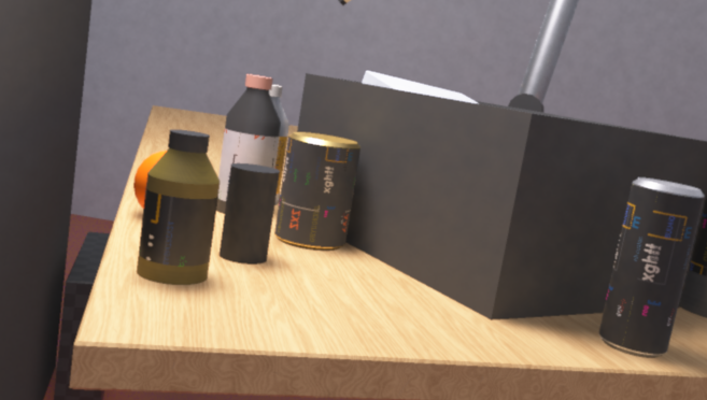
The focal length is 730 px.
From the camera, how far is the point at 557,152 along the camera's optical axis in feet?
1.928

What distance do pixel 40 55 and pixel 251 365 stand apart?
1.079 meters

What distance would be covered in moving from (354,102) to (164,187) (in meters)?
0.294

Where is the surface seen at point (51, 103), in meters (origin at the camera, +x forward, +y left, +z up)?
(1.527, 0.626, 0.200)

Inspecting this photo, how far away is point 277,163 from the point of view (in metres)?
0.909

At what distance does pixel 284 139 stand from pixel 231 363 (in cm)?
49.4

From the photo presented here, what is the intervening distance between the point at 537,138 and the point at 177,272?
298mm

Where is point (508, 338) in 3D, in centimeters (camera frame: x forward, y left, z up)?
(55.3, -11.8, -10.5)

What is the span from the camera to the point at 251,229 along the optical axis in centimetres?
63.5

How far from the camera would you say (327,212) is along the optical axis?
2.360ft

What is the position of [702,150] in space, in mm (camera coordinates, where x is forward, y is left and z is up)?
(690, -335, 48)

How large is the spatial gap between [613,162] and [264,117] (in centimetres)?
37.9

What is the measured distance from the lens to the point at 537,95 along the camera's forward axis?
1149 mm

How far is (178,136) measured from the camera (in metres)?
0.547

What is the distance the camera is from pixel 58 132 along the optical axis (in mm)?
1688

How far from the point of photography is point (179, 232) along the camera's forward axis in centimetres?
54.7

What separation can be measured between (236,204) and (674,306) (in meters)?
0.365

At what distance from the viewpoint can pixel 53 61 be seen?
1.490m
